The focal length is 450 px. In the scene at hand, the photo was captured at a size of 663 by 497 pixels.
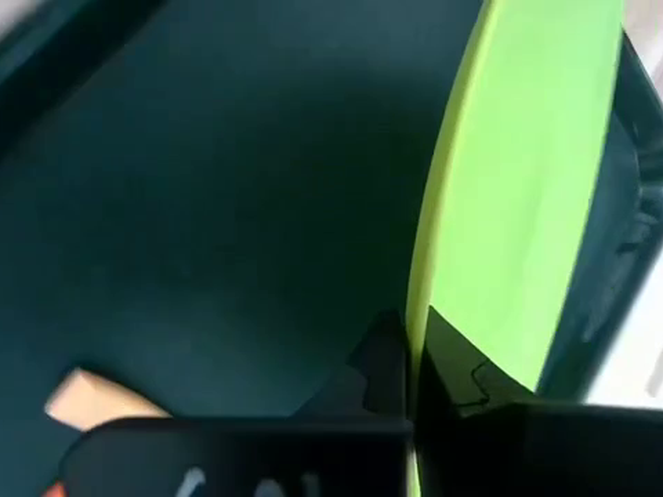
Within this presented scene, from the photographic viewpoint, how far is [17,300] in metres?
0.171

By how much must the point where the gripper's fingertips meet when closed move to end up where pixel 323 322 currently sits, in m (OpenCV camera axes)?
(-0.019, 0.018, 0.119)

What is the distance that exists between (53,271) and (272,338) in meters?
0.095

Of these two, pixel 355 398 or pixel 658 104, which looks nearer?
pixel 355 398

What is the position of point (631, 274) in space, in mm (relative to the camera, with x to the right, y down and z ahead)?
(226, 19, 325)

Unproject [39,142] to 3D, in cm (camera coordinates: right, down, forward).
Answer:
(-10.9, -4.0, 17.1)

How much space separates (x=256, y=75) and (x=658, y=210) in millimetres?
322

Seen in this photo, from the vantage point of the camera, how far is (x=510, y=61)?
0.378ft

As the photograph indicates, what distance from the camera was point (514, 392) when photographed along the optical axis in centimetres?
6.3

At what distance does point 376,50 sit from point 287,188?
3.51 inches

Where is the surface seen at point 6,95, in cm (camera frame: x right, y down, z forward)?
(-11.3, -5.3, 15.9)

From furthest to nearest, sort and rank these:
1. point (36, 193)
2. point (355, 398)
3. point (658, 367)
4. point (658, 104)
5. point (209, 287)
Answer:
point (658, 367) > point (658, 104) > point (209, 287) > point (36, 193) > point (355, 398)

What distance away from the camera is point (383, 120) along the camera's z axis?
9.36 inches

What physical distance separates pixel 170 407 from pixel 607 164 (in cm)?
33.0

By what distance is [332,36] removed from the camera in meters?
0.223

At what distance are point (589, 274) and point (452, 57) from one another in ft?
0.616

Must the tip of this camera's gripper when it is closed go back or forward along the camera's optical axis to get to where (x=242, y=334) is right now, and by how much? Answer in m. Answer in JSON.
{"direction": "forward", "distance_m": 0.101}

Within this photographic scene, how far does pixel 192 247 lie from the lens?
0.198 meters

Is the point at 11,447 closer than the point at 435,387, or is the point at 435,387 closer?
the point at 435,387

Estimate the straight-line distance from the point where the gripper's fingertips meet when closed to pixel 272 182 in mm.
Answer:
123

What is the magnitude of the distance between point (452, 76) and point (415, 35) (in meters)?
0.033

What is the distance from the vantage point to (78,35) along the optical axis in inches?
6.58

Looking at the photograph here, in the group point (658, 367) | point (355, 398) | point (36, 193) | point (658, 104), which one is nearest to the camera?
point (355, 398)

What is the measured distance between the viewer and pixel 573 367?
30.5 cm

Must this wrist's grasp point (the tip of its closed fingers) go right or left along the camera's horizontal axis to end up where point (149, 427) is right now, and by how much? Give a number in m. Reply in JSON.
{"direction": "left", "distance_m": 0.029}

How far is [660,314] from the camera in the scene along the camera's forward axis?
370mm
